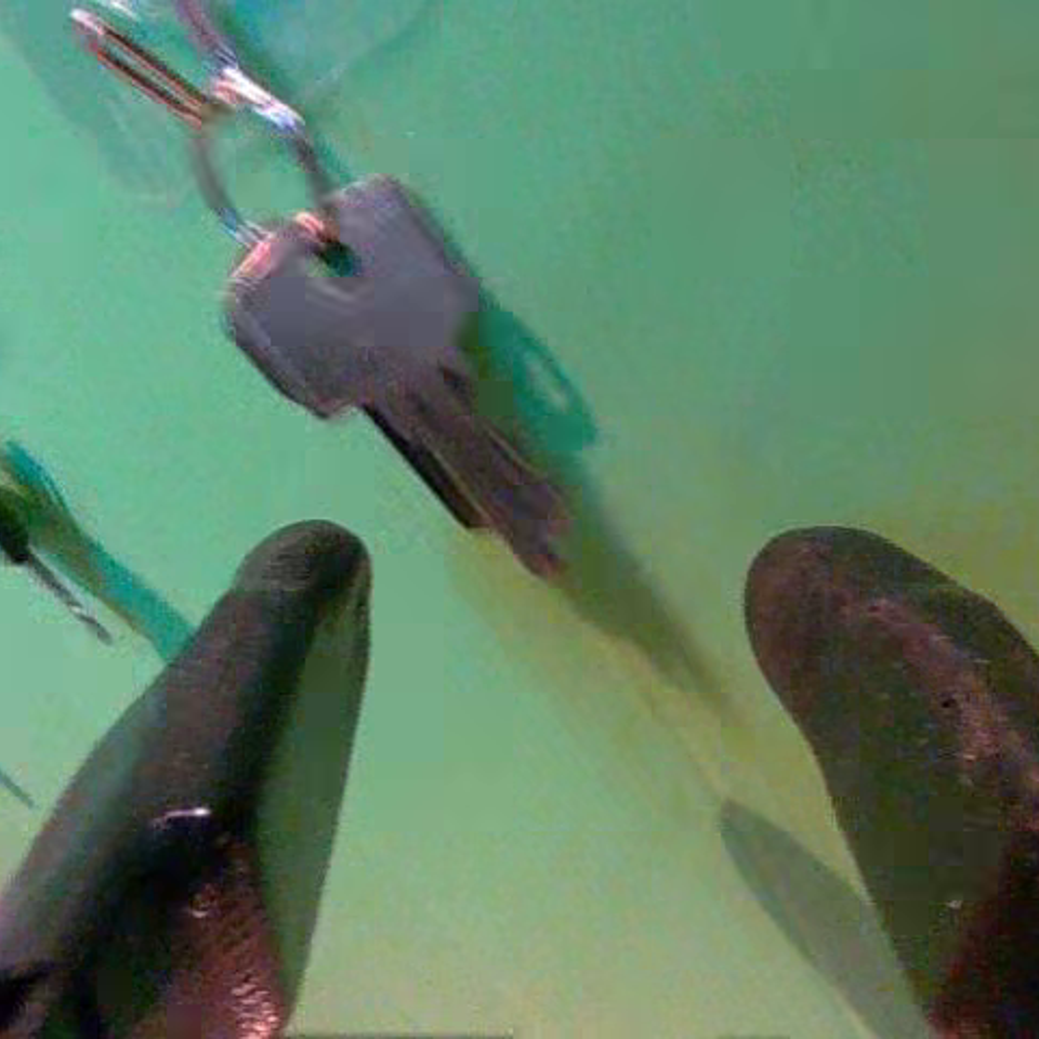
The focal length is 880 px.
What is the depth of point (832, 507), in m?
0.103
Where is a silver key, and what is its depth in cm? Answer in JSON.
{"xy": [366, 336], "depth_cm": 10.0}
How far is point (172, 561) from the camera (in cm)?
15.7
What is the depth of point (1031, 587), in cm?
10.0
